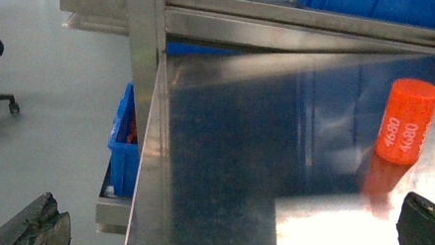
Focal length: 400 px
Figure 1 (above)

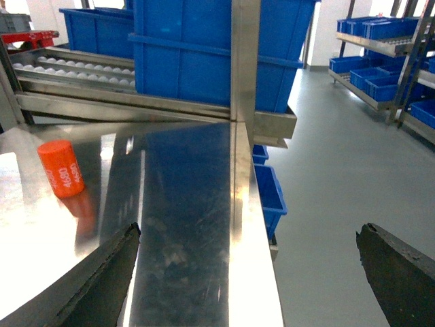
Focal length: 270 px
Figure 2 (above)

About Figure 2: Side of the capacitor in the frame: left.
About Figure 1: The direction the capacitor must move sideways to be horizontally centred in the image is left.
